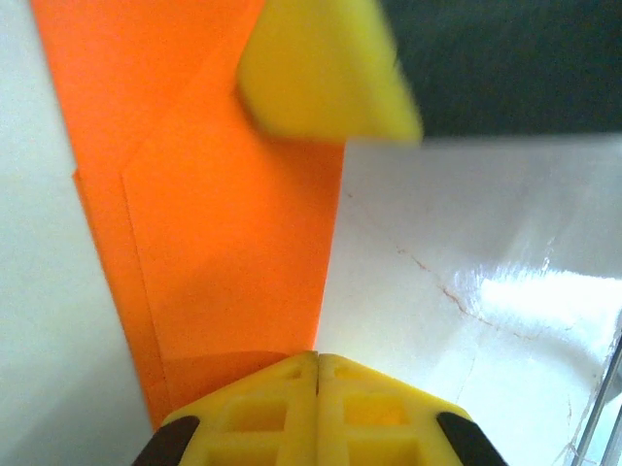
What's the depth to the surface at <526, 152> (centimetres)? 15.0
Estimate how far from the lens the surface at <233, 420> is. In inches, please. 2.7
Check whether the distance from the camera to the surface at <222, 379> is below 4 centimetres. nope
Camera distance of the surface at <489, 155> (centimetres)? 13.6
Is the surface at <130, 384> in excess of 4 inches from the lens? nope
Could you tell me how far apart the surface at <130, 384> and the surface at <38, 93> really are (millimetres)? 56
